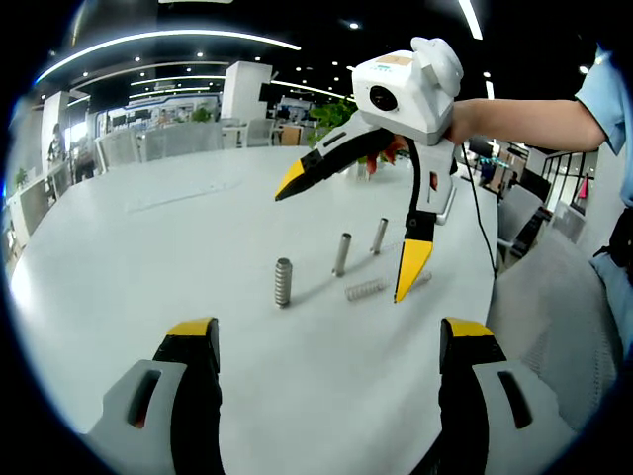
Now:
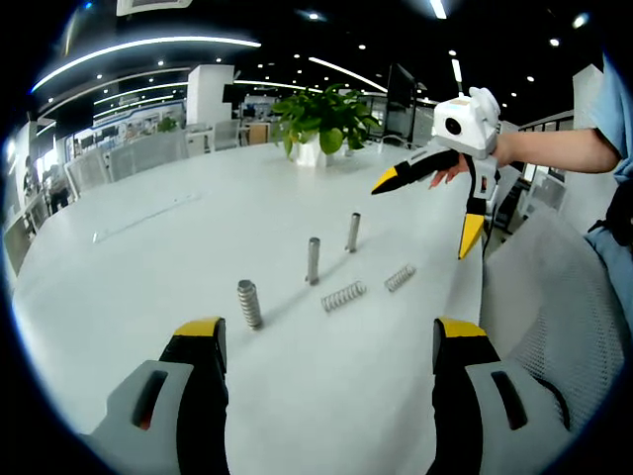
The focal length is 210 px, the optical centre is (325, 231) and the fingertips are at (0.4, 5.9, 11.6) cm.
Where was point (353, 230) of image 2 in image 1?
[380, 233]
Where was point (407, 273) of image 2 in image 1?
[424, 279]
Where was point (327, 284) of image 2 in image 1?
[352, 277]
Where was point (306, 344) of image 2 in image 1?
[327, 326]
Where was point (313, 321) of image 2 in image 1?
[335, 308]
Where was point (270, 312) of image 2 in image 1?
[297, 295]
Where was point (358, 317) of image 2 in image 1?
[377, 311]
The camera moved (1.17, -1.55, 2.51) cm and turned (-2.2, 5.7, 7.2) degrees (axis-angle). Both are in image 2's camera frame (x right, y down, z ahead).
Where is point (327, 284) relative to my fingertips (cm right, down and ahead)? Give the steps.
In image 1: (352, 277)
Lens distortion: small
With the camera's turn undone = (352, 277) rotated by (2.2, -5.7, -7.2) degrees = (336, 266)
Shift in y = 266 − 284 = -18 px
Pixels from centre = 266 − 231 = 35 px
Depth = (focal length × move down − pixels from centre × move ahead) ÷ shift = (210 × (-1.55) − 35 × 2.51) ÷ (-18) = (-325.5 − 87.85) ÷ (-18) = -413.35 ÷ (-18) = 23.0 cm
Right of the camera ≈ 0.3 cm
Down from the camera ≈ 6.0 cm
From the fingertips = (right, down, depth) − fingertips = (0.3, 6.0, 23.0) − (0.4, 5.9, 11.6) = (-0.1, 0.1, 11.4) cm
Would the fingertips close on that exact spot? no
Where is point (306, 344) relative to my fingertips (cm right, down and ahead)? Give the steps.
In image 1: (327, 326)
Lens distortion: too large to triangulate
Depth by eye ≈ 16.8 cm
Right of the camera ≈ -1.7 cm
Down from the camera ≈ 10.2 cm
From the fingertips = (right, down, depth) − fingertips = (-1.7, 10.2, 16.8) − (0.4, 5.9, 11.6) = (-2.1, 4.3, 5.2) cm
Would the fingertips close on that exact spot? no
